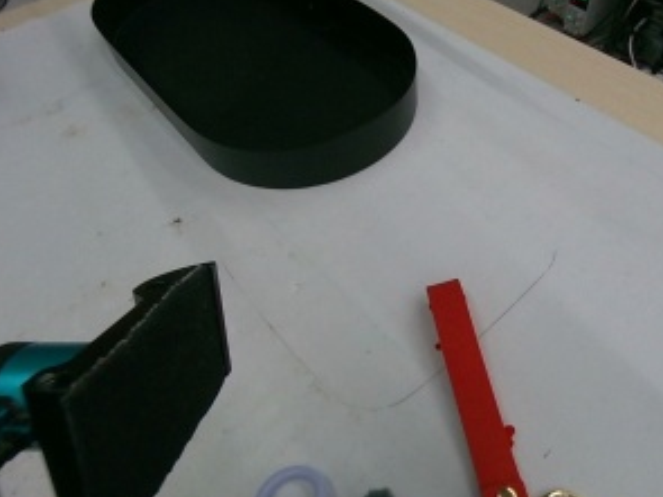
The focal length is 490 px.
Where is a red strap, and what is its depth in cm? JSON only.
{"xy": [488, 435], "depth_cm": 19.3}
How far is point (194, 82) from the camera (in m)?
0.352
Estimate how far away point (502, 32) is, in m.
0.406
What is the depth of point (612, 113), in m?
0.341
